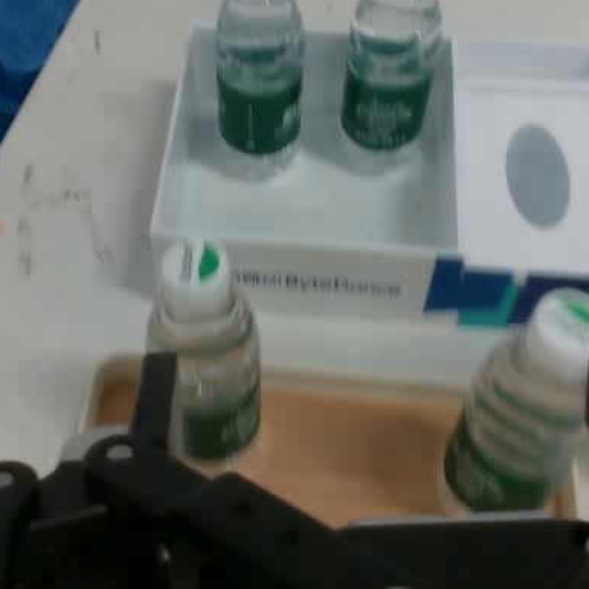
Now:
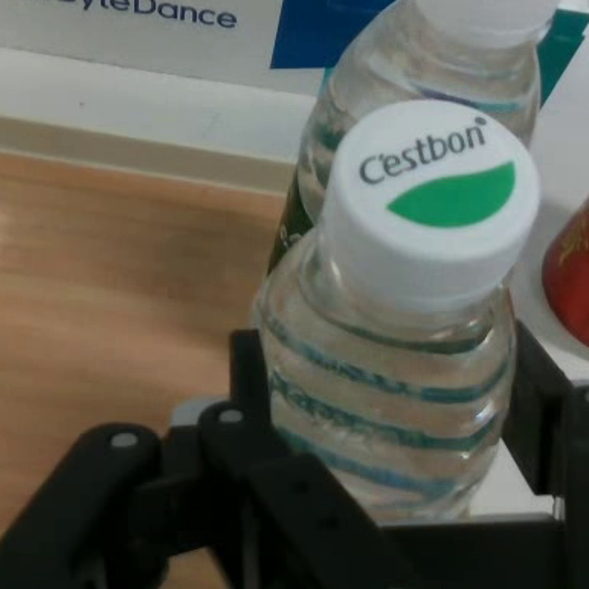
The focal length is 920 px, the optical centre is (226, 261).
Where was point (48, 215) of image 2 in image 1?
[293, 428]
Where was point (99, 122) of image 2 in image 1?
[315, 359]
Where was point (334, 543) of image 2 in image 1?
on the gripper
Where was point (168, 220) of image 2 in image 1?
[369, 426]
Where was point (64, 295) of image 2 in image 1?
[311, 482]
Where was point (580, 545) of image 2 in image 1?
on the gripper
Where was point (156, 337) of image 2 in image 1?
[372, 508]
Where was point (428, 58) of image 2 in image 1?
[537, 377]
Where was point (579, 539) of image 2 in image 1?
on the gripper
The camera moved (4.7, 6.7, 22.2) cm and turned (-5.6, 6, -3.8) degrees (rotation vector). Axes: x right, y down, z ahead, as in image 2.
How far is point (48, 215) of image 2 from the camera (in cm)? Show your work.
Same point in image 1: (293, 428)
Lens distortion: small
Corrected for the turn = (293, 428) rotated by (5.6, -6, 3.8) degrees = (188, 337)
Parallax in x = 188 − 48 = 140 px
Pixels from centre = 188 − 226 = -38 px
Depth = (focal length × move right − pixels from centre × move ahead) / parallax = (920 × 4.7 − (-38) × 22.2) / 140 = (4324 − (-843.6)) / 140 = 5167.6 / 140 = 36.9 cm
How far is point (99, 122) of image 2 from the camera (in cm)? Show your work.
Same point in image 1: (315, 359)
Lens distortion: small
Corrected for the turn = (315, 359) rotated by (5.6, -6, 3.8) degrees = (214, 271)
Parallax in y = 271 − 122 = 149 px
Pixels from centre = 271 − 261 = 10 px
Depth = (focal length × move down − pixels from centre × move ahead) / parallax = (920 × 6.7 − 10 × 22.2) / 149 = (6164 − 222) / 149 = 5942 / 149 = 39.9 cm
